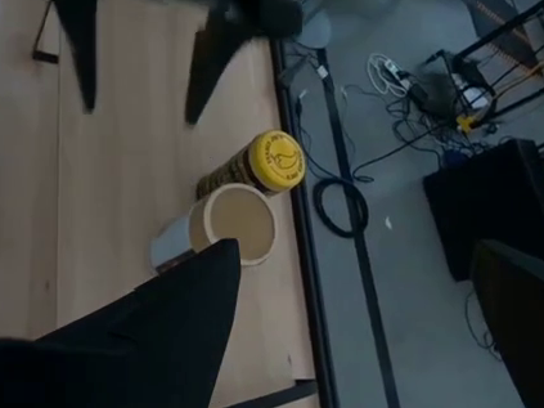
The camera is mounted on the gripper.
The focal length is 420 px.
Estimate how much forward motion is left before the fingertips draw level with the yellow-lidded jar at 268,166. Roughly is fine. Write numbers in words.
=> twenty-one centimetres
Say whether the yellow-lidded jar at 268,166 is left of the gripper. Reply YES or NO.
=> YES
